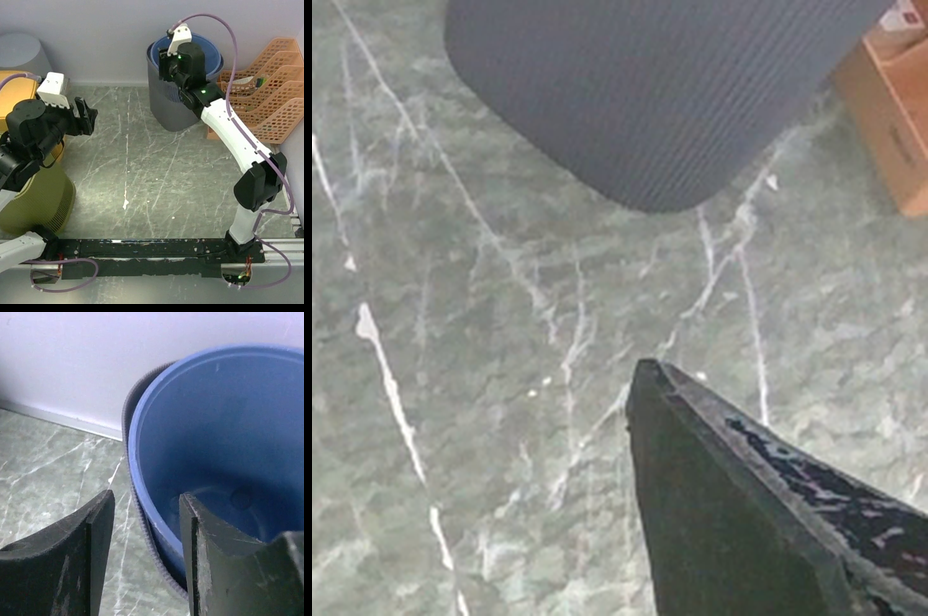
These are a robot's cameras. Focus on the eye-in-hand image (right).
(1) How far away does the point at [721, 319] sit from the point where this was shot? Tell me briefly.
Solution: 62.6 cm from the camera.
(2) Please verify whether the lens is less than 30 cm from the point at [395, 476]. (yes/no)
Solution: no
(3) Is it the point at [456, 58] or the point at [845, 1] that's closer to the camera? Answer in a sentence.
Solution: The point at [845, 1] is closer to the camera.
(4) Tell me how far it is between the point at [721, 319] and the point at [456, 58]. Tell me briefly.
Solution: 21.5 cm or so.
(5) In three-dimensional space, how far apart are the point at [845, 1] and the point at [395, 476]? Answer in a sentence.
Solution: They're about 29.7 cm apart.
